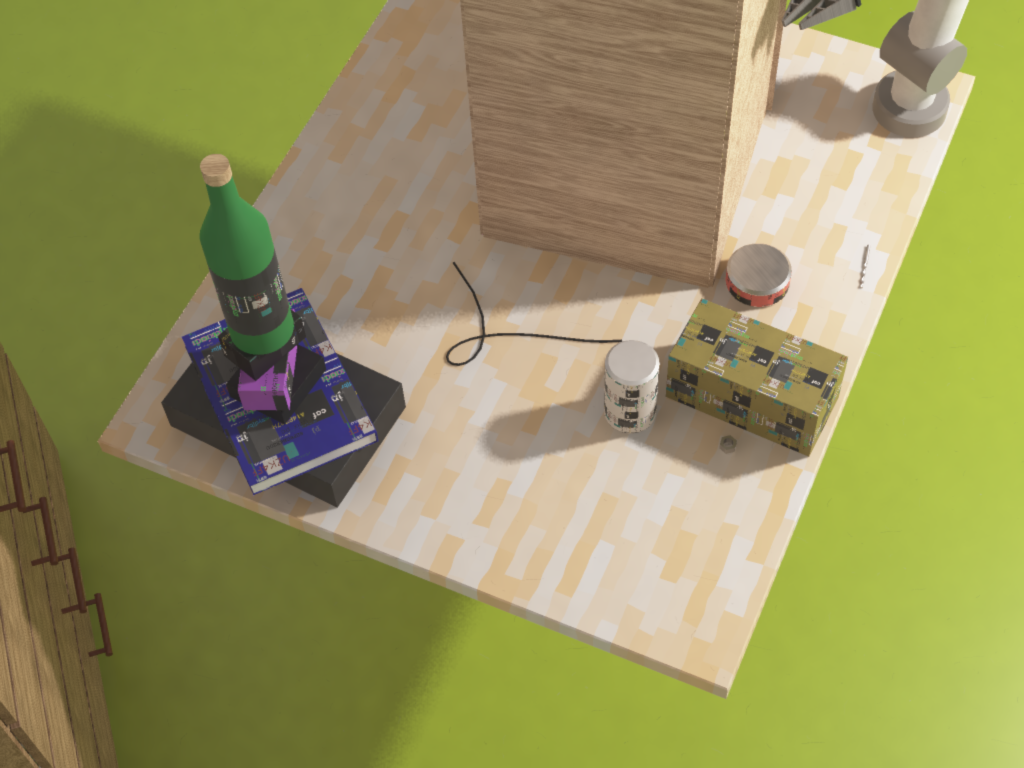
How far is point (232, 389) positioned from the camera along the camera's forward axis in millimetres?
2076

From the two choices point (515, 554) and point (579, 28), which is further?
point (515, 554)

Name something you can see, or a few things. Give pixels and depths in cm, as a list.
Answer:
- can (631, 386): 204.8 cm

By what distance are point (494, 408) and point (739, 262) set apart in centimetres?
38.1

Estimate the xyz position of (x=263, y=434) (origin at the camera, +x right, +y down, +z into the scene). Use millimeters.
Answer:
(-303, 62, 2070)

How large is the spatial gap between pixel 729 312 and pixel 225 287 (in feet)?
2.094

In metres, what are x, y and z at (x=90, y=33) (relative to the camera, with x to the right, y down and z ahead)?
(-0.851, -0.708, 3.424)

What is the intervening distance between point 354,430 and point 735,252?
0.570 m

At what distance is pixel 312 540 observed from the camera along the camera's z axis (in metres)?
2.795

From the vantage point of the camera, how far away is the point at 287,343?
79.74 inches

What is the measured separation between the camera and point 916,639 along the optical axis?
2662mm

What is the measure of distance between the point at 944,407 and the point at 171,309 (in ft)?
4.497

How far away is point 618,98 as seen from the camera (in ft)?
6.565

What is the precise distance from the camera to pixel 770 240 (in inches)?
90.55

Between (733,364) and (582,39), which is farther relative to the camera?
(733,364)

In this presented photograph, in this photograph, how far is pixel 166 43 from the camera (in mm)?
3401

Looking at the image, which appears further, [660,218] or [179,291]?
[179,291]

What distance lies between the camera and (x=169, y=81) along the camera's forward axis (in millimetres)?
3346
